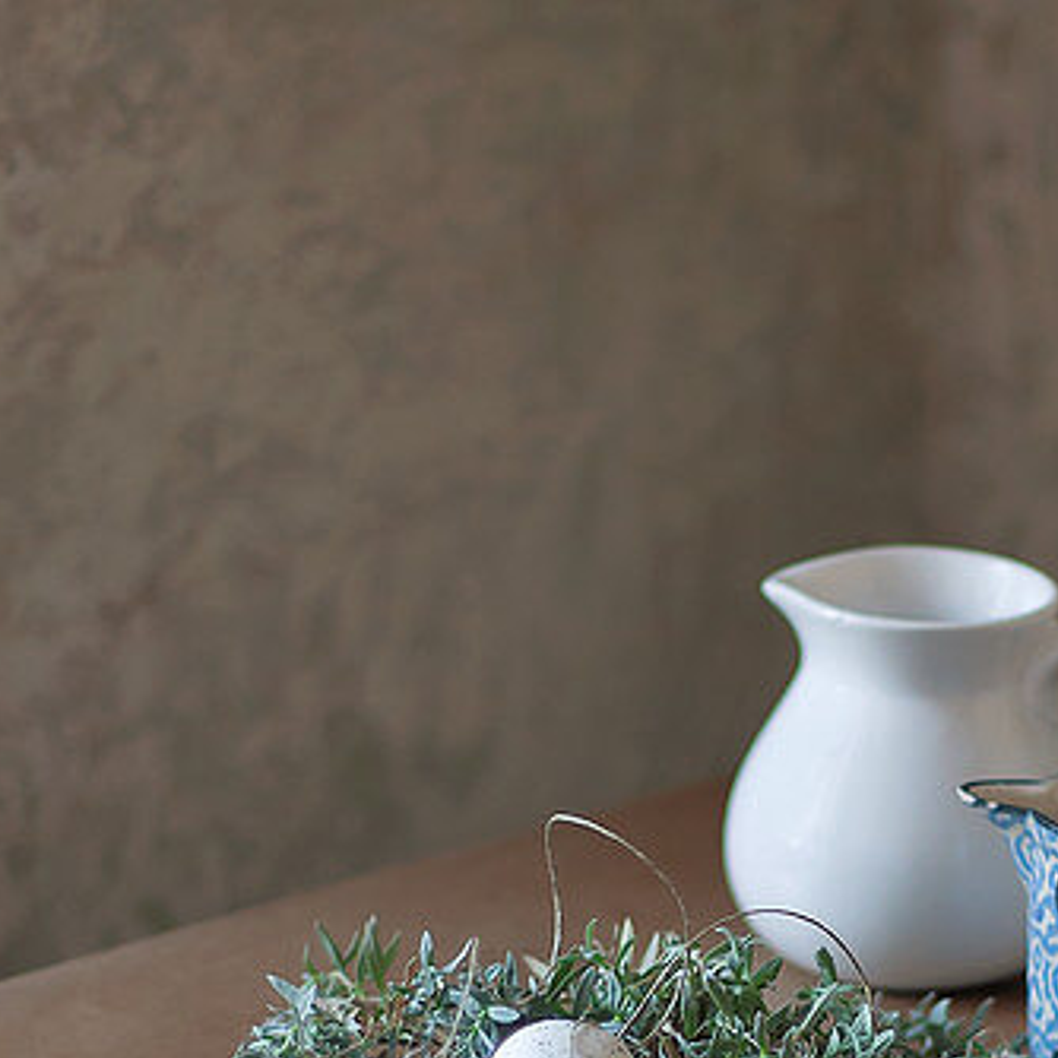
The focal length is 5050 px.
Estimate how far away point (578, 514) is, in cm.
239.3
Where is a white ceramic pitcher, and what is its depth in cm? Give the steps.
Position in the image: (910, 752)
Edge pixels: (812, 964), (1015, 559)
Size in pixels = sqrt((1015 - 812)^2 + (964 - 559)^2) = 453 px
Real size ≈ 16.9 cm
Depth = focal length * real size / size in pixels = 5050 * 16.9 / 453 = 188.4 cm
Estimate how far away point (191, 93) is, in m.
2.163
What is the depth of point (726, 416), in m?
2.441
